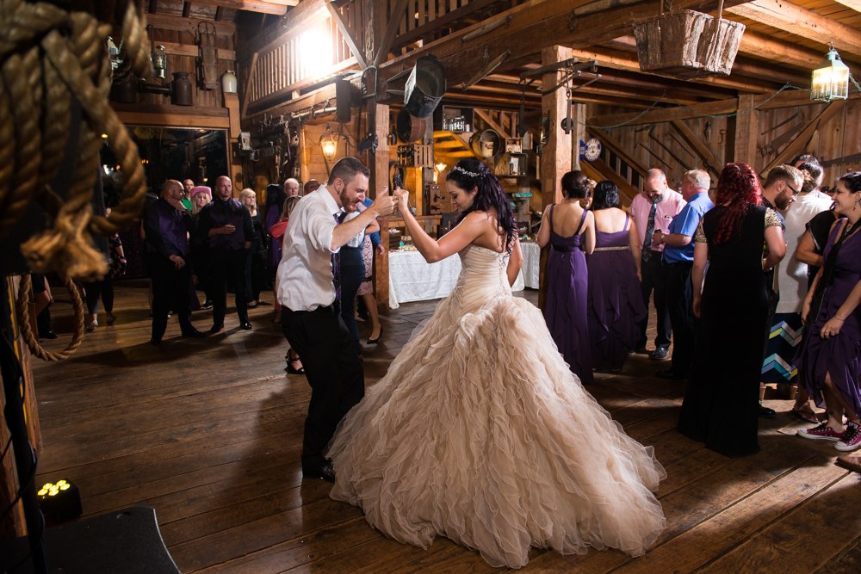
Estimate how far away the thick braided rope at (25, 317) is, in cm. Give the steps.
Opposite edges: (68, 280), (68, 357)
Real size ≈ 17.2 cm
Apparent size = 357 − 280 = 77 px
Focal length ≈ 540 px
Depth = focal length × real size / apparent size = 540 × 17.2 / 77 = 120.6 cm
